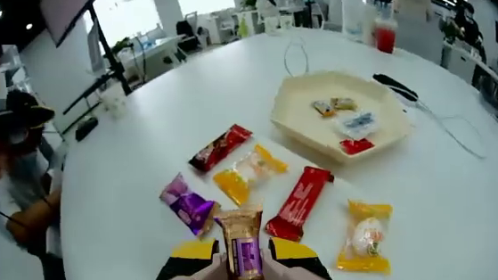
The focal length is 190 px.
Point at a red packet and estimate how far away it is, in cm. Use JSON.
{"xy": [219, 147], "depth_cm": 24.6}
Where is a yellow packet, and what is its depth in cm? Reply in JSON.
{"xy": [364, 236], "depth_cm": 12.9}
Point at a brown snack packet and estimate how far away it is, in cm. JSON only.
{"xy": [242, 229], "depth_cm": 12.2}
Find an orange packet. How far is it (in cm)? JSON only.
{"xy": [249, 173], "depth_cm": 20.0}
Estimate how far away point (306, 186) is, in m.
0.181
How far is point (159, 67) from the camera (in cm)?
224.5
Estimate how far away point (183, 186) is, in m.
0.207
